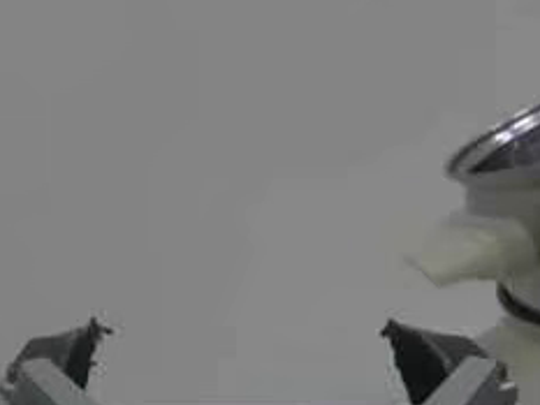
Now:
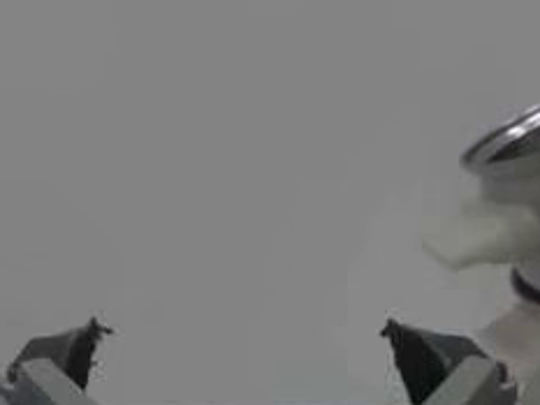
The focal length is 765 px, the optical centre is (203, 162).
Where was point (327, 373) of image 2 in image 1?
[309, 385]
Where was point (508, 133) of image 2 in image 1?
[494, 138]
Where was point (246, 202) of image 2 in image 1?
[227, 210]
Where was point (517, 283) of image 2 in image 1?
[505, 300]
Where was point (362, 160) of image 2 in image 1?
[346, 167]
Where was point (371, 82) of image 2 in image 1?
[356, 87]
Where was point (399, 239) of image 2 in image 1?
[383, 248]
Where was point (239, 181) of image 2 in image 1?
[220, 188]
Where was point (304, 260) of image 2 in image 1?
[286, 269]
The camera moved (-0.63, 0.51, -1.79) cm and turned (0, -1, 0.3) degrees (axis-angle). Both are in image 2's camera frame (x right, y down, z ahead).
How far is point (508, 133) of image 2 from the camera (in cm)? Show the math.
Match in image 1: (494, 138)
Lens distortion: small
Corrected for the turn = (494, 138) rotated by (0, 1, -0.3) degrees = (509, 136)
Shift in y = 136 - 133 = 3 px, too small to triangulate
Depth: about 46.0 cm
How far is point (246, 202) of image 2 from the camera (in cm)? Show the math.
Match in image 1: (227, 210)
Lens distortion: small
Corrected for the turn = (227, 210) rotated by (0, 1, -0.3) degrees = (241, 210)
Shift in y = 210 - 202 = 8 px, too small to triangulate
Depth: about 64.2 cm
